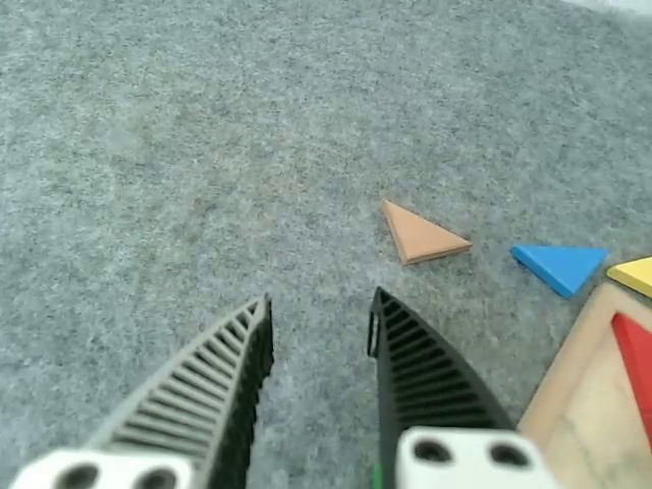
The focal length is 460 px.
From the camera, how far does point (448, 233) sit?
23.9 centimetres

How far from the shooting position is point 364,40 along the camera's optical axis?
321 millimetres

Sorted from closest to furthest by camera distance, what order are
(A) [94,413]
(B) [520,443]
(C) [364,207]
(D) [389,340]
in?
(B) [520,443] < (D) [389,340] < (A) [94,413] < (C) [364,207]

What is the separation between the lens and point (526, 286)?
238 millimetres

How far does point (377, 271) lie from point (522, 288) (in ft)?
0.247

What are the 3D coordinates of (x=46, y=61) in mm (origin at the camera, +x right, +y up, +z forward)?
(-161, 106, 275)

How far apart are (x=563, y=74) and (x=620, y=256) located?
0.145 m

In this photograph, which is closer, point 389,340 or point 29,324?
point 389,340

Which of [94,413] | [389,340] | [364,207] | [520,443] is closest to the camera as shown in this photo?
[520,443]

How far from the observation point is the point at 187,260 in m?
0.223

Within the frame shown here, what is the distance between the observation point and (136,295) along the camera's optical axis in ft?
0.694

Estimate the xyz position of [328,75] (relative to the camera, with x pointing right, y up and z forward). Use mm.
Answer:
(6, 106, 297)

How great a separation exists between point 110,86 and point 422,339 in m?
0.245

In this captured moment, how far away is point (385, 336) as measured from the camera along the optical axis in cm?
11.0

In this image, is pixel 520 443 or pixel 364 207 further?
pixel 364 207

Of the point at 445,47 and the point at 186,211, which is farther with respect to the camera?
the point at 445,47

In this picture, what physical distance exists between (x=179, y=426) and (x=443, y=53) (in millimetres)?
311

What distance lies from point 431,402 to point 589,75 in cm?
33.0

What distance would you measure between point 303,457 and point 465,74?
0.854 feet

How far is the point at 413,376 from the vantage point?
0.095 m

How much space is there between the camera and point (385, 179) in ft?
0.851

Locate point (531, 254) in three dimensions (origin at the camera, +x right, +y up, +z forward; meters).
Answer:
(0.110, -0.006, 0.240)

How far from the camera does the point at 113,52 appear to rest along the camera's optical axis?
28.5 cm
